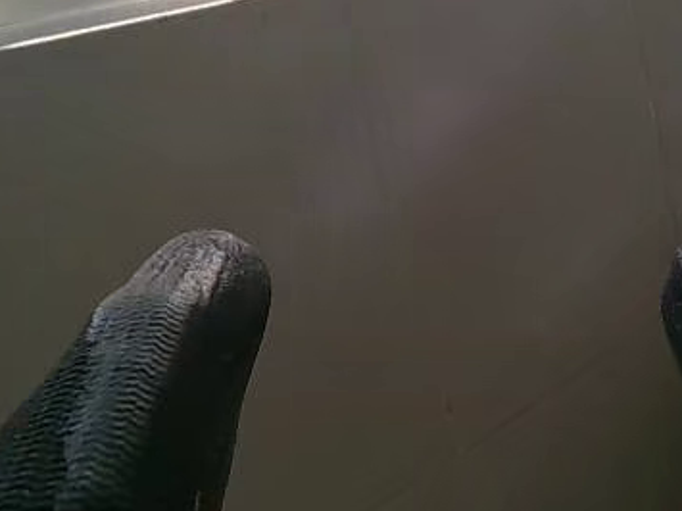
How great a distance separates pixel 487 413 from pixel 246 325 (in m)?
0.319

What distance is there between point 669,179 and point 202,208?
0.288 metres

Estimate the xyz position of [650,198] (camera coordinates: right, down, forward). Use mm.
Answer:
(181, -33, 443)

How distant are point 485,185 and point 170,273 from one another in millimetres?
308

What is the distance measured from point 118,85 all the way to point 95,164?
0.030m

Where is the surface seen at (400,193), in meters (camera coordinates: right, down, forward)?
(0.027, -0.029, 0.353)

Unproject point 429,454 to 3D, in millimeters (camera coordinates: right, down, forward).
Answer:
(42, 93, 378)

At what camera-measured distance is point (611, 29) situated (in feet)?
1.356

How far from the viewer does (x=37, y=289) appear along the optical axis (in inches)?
11.09

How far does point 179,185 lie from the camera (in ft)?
0.990

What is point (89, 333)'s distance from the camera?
0.075 meters

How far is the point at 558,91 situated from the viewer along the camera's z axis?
397 mm

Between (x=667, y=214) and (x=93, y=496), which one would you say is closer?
(x=93, y=496)

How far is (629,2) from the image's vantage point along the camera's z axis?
41.9 centimetres

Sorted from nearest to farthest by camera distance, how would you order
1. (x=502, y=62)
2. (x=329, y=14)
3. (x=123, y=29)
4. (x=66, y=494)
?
(x=66, y=494) → (x=123, y=29) → (x=329, y=14) → (x=502, y=62)

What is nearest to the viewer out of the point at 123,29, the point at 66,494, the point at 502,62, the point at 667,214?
the point at 66,494

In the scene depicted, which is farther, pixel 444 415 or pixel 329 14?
pixel 444 415

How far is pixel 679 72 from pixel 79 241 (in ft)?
1.152

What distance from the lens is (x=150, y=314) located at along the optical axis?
0.253 ft

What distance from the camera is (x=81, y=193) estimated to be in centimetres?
28.5

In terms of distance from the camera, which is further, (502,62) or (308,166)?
(502,62)

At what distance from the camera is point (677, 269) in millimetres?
95
